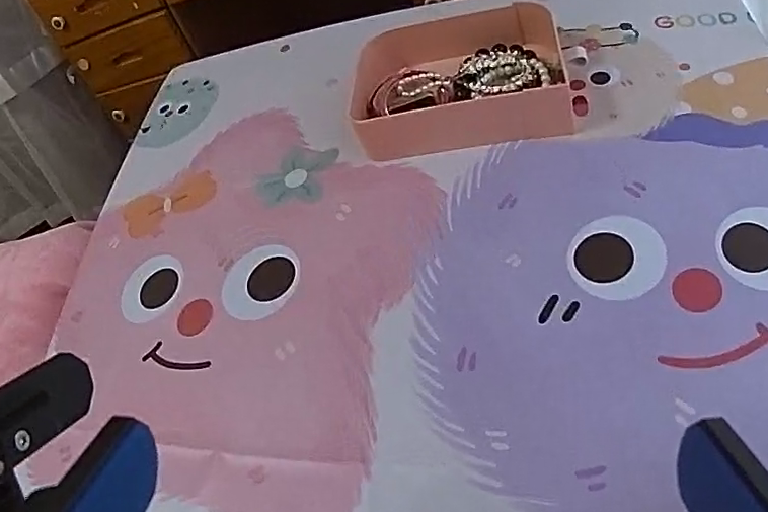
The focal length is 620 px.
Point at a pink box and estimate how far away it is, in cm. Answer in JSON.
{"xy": [541, 112], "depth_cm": 46.1}
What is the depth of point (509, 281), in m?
0.410
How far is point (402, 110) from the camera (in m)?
0.513
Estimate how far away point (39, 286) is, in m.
0.757
